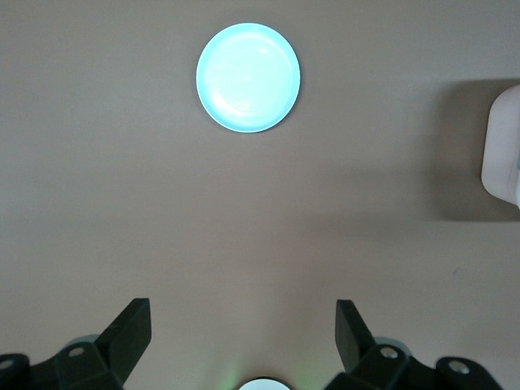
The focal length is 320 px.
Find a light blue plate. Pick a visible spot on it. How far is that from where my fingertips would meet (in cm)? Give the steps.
Where the fingertips would meet: pixel (242, 317), depth ≈ 16.4 cm
Light blue plate: pixel (248, 68), depth ≈ 56.2 cm
Ahead = object depth - fingertip depth = 56.2 - 16.4 = 39.8 cm
Right of the fingertips ≈ -1.5 cm
Down from the fingertips ≈ -29.5 cm
Distance = √(ahead² + right² + down²) = √(39.8² + (-1.5)² + (-29.5)²) = 49.6 cm
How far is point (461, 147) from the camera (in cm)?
57.4
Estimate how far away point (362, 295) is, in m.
0.645
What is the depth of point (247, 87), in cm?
56.9
